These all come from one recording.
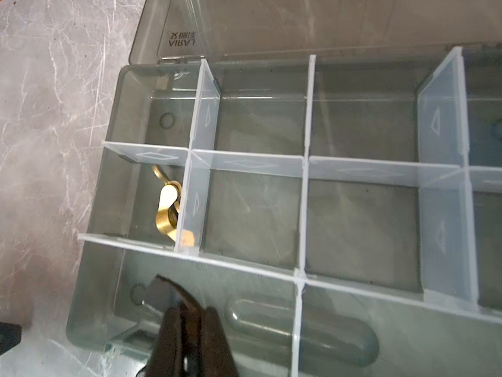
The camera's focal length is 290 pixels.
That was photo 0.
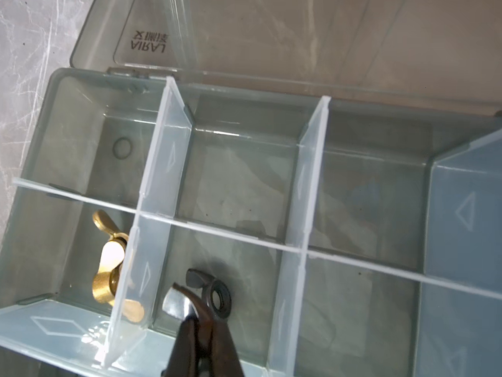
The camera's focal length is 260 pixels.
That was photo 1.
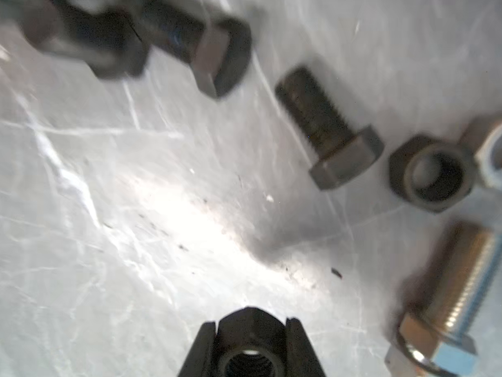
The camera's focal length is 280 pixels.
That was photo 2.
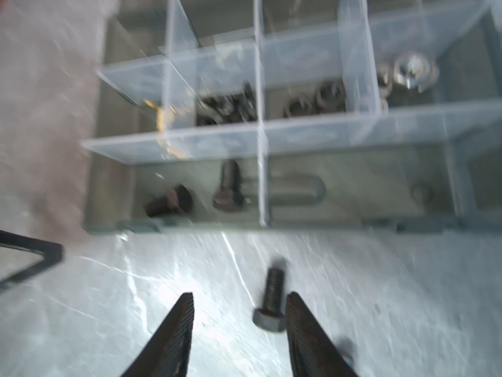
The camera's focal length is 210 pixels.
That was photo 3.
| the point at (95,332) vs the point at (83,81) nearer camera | the point at (95,332) |
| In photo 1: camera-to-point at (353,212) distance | 167 millimetres |
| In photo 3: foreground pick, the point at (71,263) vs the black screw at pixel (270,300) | the black screw at pixel (270,300) |
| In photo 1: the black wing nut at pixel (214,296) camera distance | 154 millimetres |
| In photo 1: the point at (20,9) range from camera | 192 millimetres |
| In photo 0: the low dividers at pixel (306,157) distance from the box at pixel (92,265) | 167 millimetres |
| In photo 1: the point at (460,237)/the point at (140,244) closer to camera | the point at (140,244) |
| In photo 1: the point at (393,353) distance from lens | 154 millimetres |
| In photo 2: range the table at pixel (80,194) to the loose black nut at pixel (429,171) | 156 millimetres |
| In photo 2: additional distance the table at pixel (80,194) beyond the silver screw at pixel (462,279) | 31 millimetres |
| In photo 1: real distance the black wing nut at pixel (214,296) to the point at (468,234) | 126 millimetres |
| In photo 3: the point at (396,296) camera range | 167 millimetres |
